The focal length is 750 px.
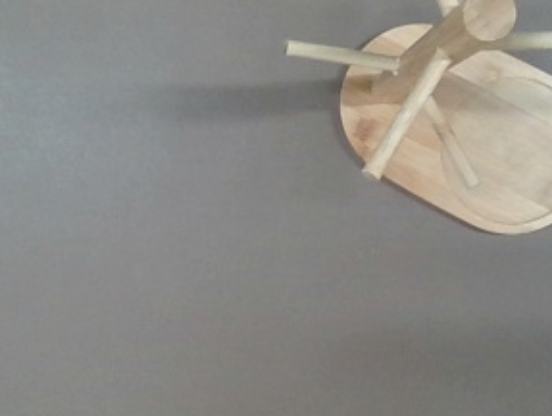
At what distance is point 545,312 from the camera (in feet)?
2.071

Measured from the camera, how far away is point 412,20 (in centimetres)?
61.9

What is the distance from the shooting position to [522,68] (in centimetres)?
61.2

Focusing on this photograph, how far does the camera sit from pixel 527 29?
62.1 cm

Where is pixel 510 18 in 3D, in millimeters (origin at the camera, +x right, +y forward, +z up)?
(103, 332, 83)

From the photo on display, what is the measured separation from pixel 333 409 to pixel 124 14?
374 millimetres

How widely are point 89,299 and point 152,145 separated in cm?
14.0

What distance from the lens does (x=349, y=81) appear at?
611 millimetres

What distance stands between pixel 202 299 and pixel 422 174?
210 mm

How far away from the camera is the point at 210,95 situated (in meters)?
0.620

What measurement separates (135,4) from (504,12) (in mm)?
366

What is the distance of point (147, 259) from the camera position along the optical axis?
0.624m

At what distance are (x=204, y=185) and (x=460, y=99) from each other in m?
0.221

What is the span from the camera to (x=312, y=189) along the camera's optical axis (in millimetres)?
624

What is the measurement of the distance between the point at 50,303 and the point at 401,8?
381 mm

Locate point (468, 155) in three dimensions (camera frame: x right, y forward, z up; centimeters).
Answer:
(15.7, 61.5, 4.3)

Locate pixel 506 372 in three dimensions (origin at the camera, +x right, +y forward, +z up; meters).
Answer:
(0.197, 0.633, -0.141)

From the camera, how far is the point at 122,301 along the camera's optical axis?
2.052 ft
